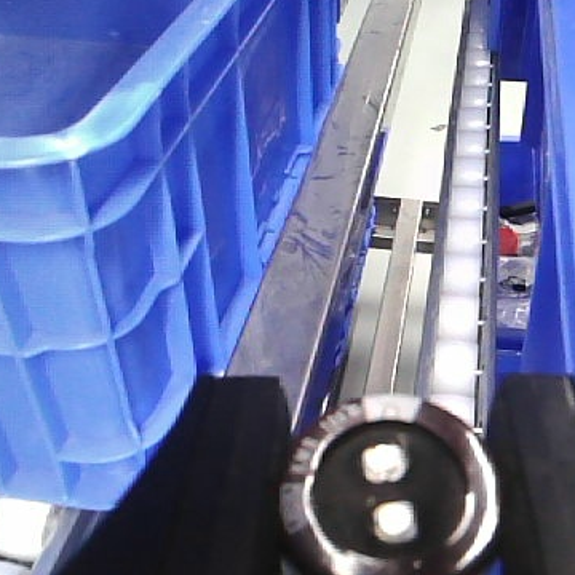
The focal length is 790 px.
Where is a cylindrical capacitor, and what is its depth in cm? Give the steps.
Pixel: (390, 491)
Edges: (281, 511), (497, 511)
Apparent size = 497 − 281 = 216 px
Physical size ≈ 2.4 cm
Distance from the camera = focal length × physical size / apparent size = 790 × 2.4 / 216 = 8.8 cm
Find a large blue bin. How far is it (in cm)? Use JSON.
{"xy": [109, 45], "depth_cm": 64.6}
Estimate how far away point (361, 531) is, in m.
0.09
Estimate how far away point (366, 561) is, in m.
0.09
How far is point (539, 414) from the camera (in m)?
0.10
